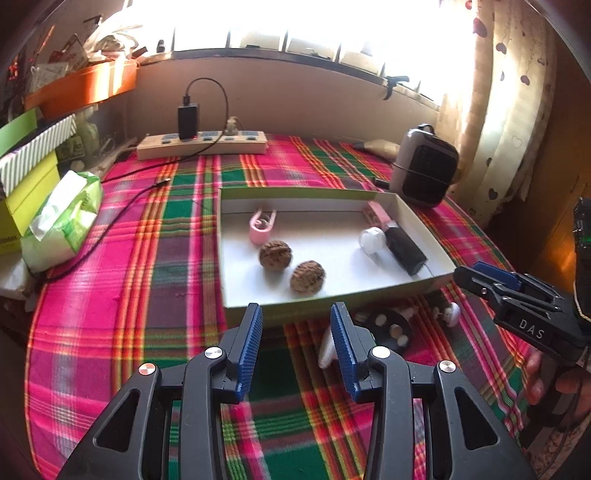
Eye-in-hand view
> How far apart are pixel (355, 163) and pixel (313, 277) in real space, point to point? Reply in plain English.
Approximately 37.6 cm.
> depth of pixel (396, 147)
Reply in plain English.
Its depth is about 50.0 cm.
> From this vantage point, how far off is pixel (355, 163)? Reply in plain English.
Approximately 46.4 cm.
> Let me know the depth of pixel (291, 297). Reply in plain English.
Roughly 19.2 cm from the viewpoint.
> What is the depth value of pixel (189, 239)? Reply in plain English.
About 21.9 cm from the camera.
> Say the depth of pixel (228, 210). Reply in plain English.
The depth is 24.9 cm.
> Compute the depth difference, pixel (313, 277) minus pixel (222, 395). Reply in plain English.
Depth difference is 11.5 cm.
